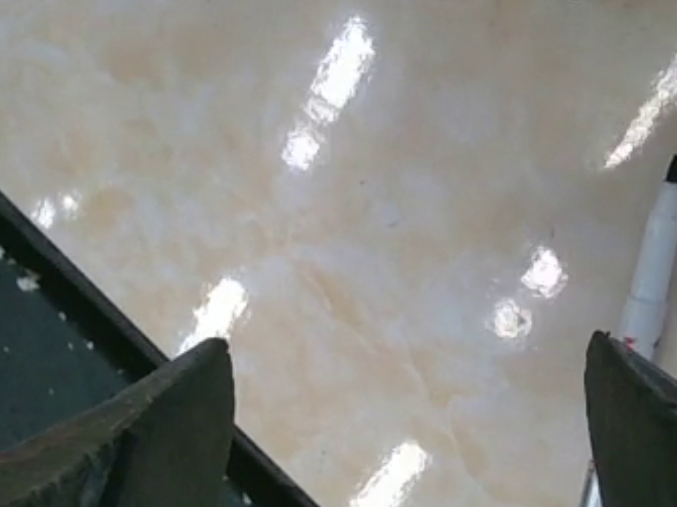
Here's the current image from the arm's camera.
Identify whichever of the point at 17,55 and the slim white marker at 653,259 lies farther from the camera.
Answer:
The point at 17,55.
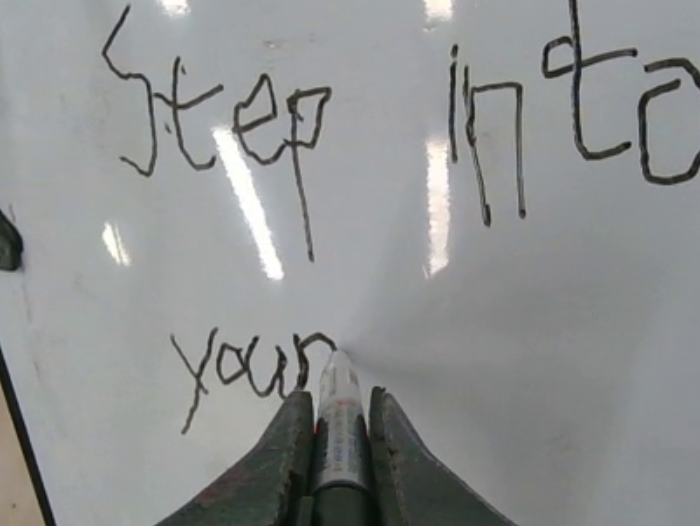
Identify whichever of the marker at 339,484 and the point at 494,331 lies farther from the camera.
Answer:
The point at 494,331.
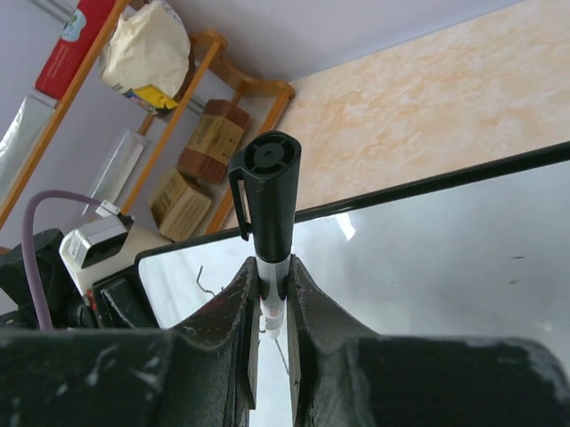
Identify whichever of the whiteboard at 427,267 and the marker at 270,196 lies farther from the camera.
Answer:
The whiteboard.
